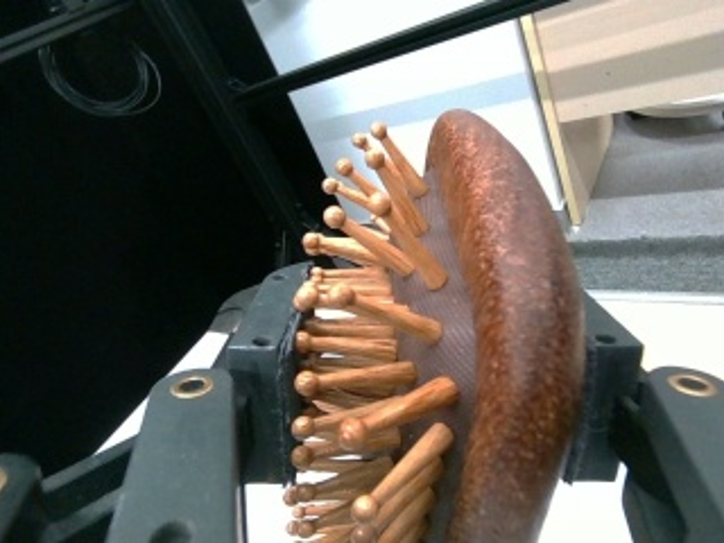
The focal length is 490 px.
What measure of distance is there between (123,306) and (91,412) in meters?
0.28

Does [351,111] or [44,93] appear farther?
[351,111]

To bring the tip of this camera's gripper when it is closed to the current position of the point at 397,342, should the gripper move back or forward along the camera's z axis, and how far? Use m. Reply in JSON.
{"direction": "back", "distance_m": 0.021}

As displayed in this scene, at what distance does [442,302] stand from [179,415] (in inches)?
1.72

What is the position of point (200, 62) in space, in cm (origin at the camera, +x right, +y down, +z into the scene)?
(-41.6, -54.0, 126.8)

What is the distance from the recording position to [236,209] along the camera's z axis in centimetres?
152.8

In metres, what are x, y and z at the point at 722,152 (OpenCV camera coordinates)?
(1.044, -0.344, 1.394)

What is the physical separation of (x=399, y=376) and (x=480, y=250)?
29 mm

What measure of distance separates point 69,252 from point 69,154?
23.5 centimetres

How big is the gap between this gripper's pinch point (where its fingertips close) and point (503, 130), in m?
1.31

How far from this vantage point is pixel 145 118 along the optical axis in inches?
51.82

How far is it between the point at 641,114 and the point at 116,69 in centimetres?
167.7

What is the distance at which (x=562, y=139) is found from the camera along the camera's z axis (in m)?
1.28

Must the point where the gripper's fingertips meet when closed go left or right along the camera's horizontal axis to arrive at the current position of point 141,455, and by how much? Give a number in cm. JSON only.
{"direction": "left", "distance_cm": 3.7}

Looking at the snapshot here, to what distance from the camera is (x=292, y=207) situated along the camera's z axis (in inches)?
58.43

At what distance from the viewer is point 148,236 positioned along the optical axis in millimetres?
1352

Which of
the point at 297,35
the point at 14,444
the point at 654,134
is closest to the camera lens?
the point at 14,444

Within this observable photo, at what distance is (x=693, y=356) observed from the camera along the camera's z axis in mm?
294

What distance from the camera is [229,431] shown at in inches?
2.50

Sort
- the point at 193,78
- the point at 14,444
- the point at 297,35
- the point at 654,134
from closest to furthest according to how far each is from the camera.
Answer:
the point at 14,444, the point at 193,78, the point at 297,35, the point at 654,134

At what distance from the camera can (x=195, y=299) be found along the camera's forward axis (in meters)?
1.48

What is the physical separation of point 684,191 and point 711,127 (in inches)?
13.62

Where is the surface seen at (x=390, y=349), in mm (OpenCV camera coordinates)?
(5, 14, 91)

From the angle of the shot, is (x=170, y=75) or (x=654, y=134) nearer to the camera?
(x=170, y=75)

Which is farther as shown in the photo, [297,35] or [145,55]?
[297,35]

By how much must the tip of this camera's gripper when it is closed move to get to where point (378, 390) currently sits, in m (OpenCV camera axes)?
(-0.008, 0.015, -0.025)

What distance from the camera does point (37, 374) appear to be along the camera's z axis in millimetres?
1168
